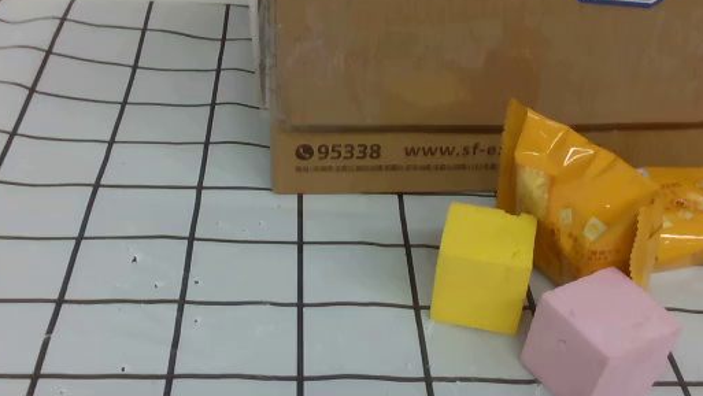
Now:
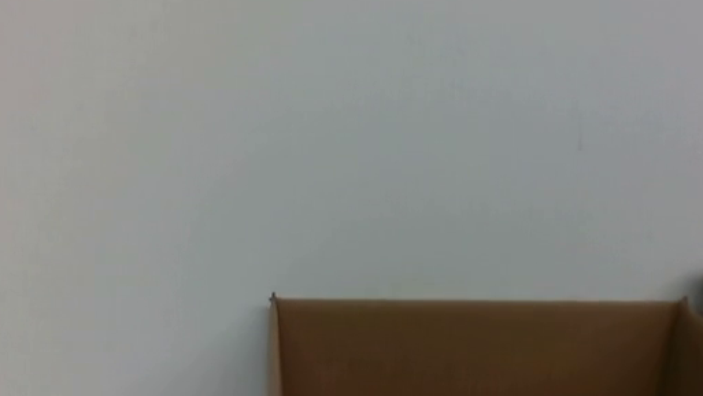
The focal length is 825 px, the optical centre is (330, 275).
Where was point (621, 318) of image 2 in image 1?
out of view
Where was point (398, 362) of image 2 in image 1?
out of view
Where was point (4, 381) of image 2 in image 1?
out of view
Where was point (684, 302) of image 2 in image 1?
out of view
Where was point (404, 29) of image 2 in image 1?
out of view
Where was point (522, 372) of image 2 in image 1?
out of view
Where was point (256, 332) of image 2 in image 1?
out of view
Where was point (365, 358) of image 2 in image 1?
out of view
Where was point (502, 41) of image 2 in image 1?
out of view
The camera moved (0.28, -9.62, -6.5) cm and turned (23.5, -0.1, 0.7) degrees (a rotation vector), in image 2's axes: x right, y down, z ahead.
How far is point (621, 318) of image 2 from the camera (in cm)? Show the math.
In image 1: out of view, so can't triangulate
Depth ≈ 59.9 cm
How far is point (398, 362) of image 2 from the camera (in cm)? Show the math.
In image 1: out of view, so can't triangulate
Depth ≈ 59.3 cm
